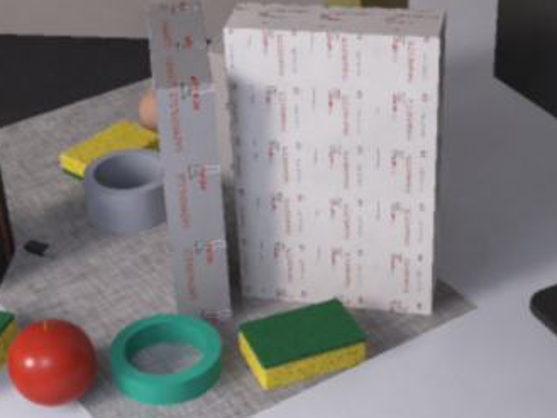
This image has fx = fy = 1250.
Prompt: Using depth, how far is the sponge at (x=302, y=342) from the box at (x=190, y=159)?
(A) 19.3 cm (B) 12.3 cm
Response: A

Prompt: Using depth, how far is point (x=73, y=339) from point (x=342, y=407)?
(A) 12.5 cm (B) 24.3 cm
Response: B

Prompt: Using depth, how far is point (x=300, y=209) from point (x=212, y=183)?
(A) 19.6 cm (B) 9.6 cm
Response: B

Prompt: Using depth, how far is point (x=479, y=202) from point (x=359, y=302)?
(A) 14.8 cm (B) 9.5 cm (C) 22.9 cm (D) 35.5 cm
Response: C

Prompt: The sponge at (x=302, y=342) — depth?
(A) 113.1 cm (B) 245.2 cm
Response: A

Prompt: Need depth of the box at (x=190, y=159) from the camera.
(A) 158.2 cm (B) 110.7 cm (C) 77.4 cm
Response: B

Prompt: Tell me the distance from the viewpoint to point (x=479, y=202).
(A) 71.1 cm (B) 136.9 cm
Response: B

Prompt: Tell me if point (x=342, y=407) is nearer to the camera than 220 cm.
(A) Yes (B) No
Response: A

